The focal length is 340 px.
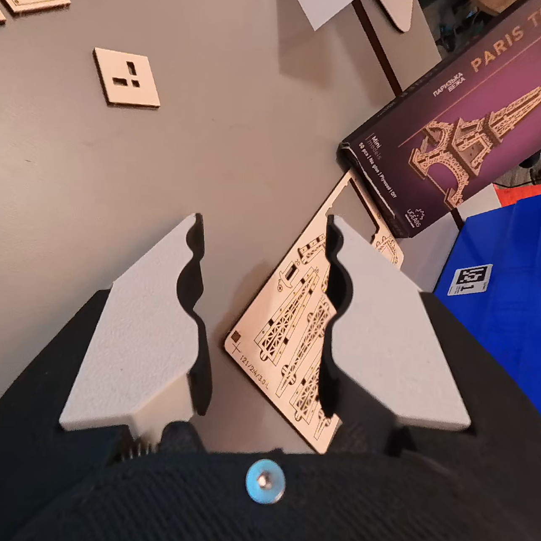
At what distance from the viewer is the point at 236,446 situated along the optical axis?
0.517 feet

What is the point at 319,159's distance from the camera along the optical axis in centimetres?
22.4

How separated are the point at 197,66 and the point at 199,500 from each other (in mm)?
179

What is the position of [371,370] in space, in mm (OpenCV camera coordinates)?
(21, 20, 72)

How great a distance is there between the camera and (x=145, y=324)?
8.1 cm

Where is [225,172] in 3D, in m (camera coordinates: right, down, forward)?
(-0.023, -0.050, 0.169)

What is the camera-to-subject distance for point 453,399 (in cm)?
6.7

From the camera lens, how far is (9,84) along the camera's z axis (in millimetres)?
110

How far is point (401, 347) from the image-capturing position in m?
0.077

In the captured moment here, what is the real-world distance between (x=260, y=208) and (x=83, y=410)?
0.135m

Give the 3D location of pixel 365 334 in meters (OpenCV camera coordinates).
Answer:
(0.022, 0.014, 0.080)

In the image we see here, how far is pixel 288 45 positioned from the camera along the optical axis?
213 mm

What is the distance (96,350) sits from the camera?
75mm

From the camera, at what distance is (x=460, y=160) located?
24.0cm

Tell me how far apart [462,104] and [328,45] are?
4.20 inches

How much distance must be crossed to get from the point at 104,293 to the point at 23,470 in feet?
0.140

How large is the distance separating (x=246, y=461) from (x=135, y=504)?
1.6 cm
